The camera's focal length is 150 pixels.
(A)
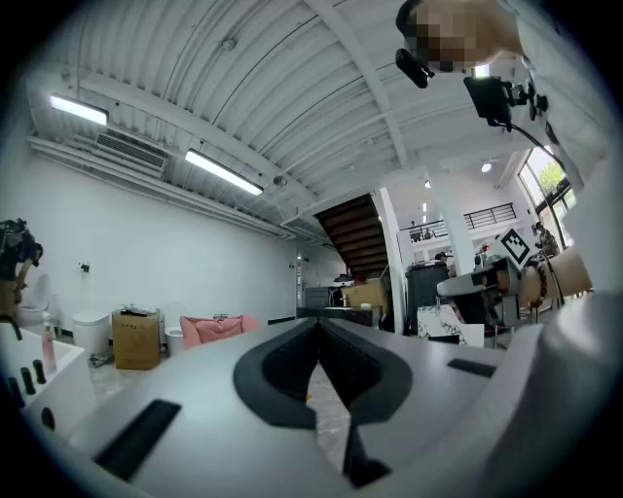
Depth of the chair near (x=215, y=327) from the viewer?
86 cm

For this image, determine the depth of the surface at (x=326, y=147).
181 cm

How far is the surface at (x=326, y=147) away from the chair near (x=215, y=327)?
235 cm

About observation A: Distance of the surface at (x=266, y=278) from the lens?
338 cm

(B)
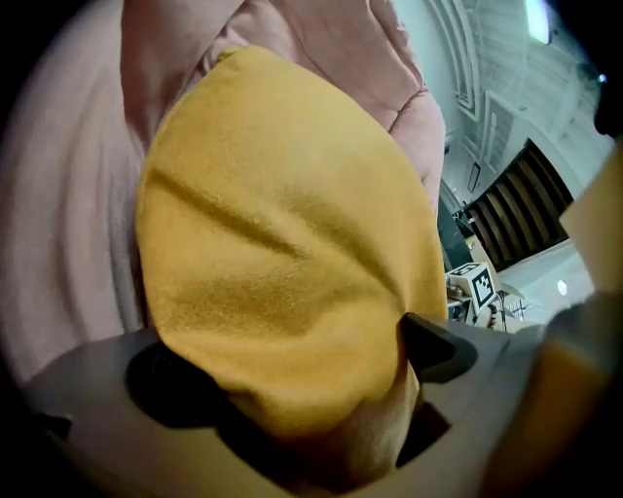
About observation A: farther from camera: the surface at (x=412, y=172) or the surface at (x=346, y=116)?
the surface at (x=412, y=172)

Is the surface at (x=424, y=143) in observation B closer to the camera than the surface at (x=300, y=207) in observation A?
yes

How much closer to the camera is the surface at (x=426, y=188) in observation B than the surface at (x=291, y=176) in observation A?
203 cm

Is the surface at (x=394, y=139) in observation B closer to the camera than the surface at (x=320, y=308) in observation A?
yes

